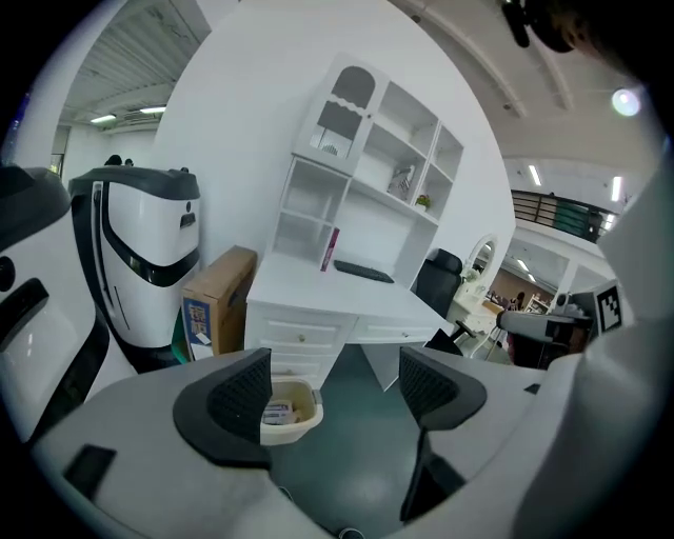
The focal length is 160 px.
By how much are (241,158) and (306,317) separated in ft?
3.45

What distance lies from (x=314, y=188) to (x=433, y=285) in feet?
4.36

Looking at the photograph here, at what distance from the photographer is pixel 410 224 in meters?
1.22

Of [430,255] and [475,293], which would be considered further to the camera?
[475,293]

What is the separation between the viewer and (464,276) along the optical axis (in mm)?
1418

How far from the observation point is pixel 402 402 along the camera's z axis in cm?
100.3

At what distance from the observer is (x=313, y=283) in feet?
2.29

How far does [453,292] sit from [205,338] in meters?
1.95

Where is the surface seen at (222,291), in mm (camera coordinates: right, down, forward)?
(-451, 88, 539)

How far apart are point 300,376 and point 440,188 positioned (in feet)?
4.89

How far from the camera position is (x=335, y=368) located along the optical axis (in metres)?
1.17

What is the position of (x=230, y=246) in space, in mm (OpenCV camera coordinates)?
(-765, -157, 995)

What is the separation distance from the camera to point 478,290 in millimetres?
1702

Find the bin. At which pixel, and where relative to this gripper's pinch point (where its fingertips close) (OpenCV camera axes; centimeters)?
(301, 406), offset (-18.9, 64.5, 52.8)

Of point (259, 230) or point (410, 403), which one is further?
point (259, 230)

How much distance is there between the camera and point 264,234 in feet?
3.35

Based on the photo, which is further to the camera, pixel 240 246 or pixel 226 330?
pixel 240 246

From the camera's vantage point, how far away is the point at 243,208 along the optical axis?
927 millimetres
